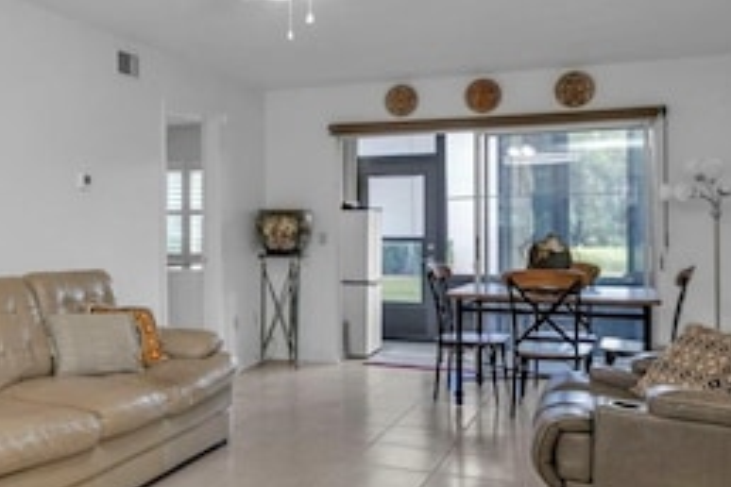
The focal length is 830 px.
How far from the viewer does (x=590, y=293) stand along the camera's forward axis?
656 centimetres

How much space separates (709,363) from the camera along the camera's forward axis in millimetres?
3828

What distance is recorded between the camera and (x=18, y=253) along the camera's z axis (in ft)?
14.1

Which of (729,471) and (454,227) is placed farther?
(454,227)

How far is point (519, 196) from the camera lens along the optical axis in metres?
7.45

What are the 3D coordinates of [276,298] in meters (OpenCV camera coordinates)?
(-0.86, 0.51, 7.62)

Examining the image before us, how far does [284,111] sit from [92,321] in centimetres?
394

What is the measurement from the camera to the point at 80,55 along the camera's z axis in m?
4.85

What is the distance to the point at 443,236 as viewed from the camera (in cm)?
860

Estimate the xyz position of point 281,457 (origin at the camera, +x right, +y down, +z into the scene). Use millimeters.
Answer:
(-479, 1158, 4495)

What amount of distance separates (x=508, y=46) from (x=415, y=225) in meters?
3.06

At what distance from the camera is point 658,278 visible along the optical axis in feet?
22.4

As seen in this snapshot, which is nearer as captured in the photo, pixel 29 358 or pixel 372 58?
pixel 29 358

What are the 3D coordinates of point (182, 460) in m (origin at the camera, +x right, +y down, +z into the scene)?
(-0.94, 1.10, 4.12)

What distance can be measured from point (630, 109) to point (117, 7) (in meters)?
4.04

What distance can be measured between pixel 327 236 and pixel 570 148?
2.15m

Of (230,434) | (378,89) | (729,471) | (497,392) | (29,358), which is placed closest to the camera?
(729,471)

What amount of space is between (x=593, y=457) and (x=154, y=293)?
334 centimetres

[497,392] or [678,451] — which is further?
[497,392]

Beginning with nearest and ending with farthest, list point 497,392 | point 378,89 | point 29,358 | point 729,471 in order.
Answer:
1. point 729,471
2. point 29,358
3. point 497,392
4. point 378,89

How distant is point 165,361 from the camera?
438 centimetres

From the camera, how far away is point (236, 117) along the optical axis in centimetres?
705

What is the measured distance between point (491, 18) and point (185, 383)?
2889 mm
